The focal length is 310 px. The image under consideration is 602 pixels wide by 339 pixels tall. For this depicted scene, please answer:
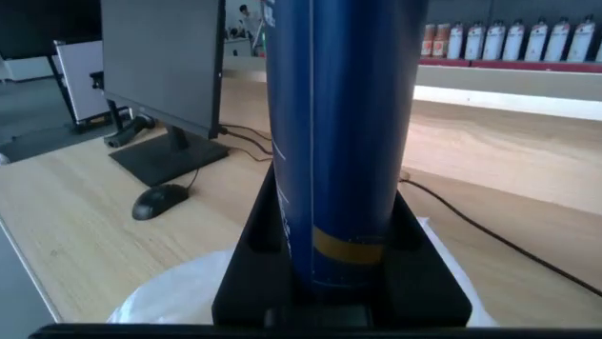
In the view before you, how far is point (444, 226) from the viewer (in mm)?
424

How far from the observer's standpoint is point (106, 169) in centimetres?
62.3

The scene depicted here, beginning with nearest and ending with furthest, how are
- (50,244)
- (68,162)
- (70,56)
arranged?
(50,244), (68,162), (70,56)

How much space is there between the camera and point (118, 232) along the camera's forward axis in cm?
44.6

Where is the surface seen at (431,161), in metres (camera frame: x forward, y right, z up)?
(0.545, 0.229, 0.014)

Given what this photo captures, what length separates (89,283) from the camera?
0.369m

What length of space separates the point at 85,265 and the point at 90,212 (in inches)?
4.86

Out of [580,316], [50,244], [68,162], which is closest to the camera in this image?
[580,316]

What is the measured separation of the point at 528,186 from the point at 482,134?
101 millimetres

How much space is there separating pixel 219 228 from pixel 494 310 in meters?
0.337

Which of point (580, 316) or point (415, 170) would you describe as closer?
point (580, 316)

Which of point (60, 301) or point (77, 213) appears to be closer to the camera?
point (60, 301)

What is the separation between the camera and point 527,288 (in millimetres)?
330

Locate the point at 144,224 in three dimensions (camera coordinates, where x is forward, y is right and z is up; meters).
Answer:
(0.458, -0.232, -0.081)

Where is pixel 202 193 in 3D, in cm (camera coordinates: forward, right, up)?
(50.4, -16.0, -4.0)

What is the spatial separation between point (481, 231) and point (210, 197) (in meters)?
0.395

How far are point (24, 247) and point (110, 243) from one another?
122mm

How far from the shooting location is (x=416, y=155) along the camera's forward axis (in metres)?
0.558

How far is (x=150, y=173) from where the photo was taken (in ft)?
1.842

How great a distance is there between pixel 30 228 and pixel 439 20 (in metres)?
2.107

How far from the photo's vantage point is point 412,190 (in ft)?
1.650

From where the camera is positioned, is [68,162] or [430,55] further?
[430,55]

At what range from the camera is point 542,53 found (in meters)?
1.516
